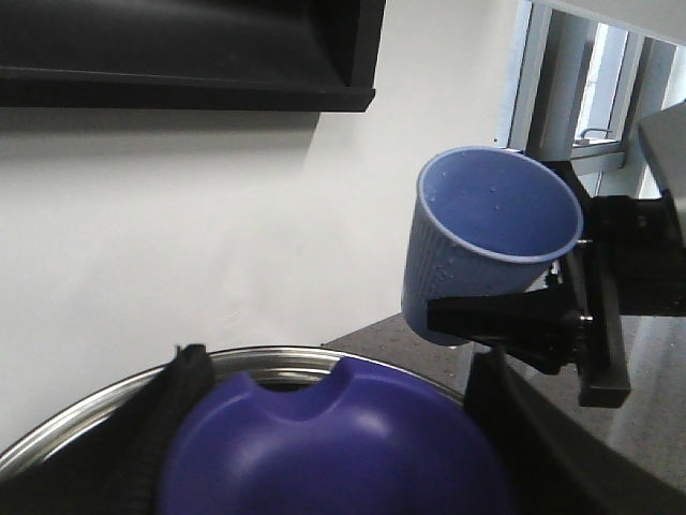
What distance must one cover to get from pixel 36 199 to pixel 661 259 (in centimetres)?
40.4

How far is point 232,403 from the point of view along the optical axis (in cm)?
9.7

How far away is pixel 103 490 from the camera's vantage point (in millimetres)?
63

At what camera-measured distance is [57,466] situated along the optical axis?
0.068 meters

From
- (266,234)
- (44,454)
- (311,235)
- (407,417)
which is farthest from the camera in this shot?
(311,235)

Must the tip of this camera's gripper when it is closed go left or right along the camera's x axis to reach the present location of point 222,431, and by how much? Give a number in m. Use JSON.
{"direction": "left", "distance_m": 0.021}

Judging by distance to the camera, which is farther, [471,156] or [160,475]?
[471,156]

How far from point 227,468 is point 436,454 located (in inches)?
1.46

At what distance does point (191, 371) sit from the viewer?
0.314 ft

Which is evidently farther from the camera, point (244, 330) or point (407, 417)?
point (244, 330)

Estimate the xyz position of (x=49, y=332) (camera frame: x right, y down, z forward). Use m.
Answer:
(-0.235, 0.077, 0.427)

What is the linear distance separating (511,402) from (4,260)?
0.406m

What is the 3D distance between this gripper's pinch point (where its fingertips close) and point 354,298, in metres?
0.575

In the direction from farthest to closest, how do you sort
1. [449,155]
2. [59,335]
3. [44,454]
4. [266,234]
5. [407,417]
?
1. [266,234]
2. [59,335]
3. [449,155]
4. [44,454]
5. [407,417]

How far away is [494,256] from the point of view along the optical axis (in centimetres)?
23.9

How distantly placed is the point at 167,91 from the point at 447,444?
334 mm

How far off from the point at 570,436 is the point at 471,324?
0.195m

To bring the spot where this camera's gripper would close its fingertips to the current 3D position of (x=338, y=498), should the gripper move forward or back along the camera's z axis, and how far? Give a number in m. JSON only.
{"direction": "back", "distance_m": 0.024}

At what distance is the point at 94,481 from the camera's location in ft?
0.212

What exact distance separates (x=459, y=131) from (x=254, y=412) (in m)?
0.700

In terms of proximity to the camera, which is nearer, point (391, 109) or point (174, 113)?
point (174, 113)

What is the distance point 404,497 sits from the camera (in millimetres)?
94

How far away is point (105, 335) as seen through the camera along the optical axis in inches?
18.14

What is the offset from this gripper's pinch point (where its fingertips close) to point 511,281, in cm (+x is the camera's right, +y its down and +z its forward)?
(8.2, -1.1, 14.0)

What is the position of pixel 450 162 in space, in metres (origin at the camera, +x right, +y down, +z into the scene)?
(0.058, -0.040, 0.288)

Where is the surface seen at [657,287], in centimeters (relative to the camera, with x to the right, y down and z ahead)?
(15.1, 2.4, 25.6)

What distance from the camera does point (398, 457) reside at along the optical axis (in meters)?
0.097
